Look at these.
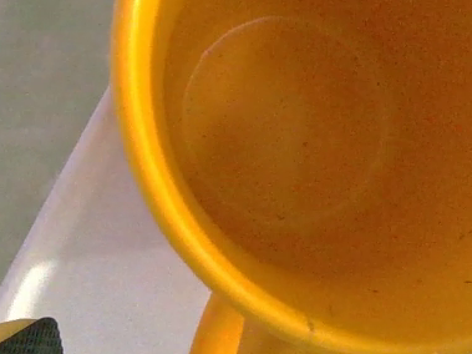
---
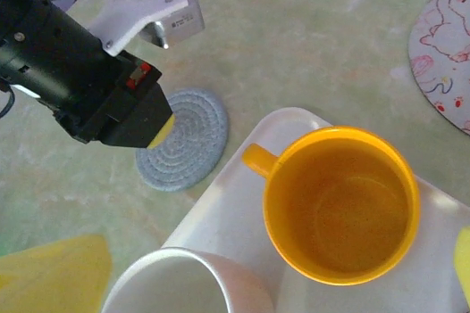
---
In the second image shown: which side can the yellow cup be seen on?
right
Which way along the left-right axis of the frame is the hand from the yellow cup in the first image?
left
